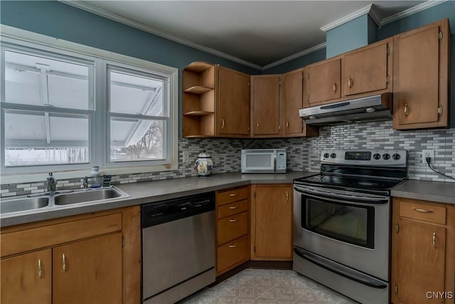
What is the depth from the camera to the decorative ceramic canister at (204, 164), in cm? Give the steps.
Edge pixels: (203, 150), (203, 176)
True size across the view ~ 30.4 cm
Apparent size = 176 - 150 = 26 px
Focal length ~ 220 px
Distance = focal length * true size / apparent size = 220 * 30.4 / 26 = 257.2 cm
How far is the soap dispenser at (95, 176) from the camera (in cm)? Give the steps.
Edge pixels: (96, 166), (95, 187)
True size across the view ~ 18.9 cm
Apparent size = sqrt((96 - 95)**2 + (187 - 166)**2) = 21 px
Distance = focal length * true size / apparent size = 220 * 18.9 / 21 = 198.0 cm
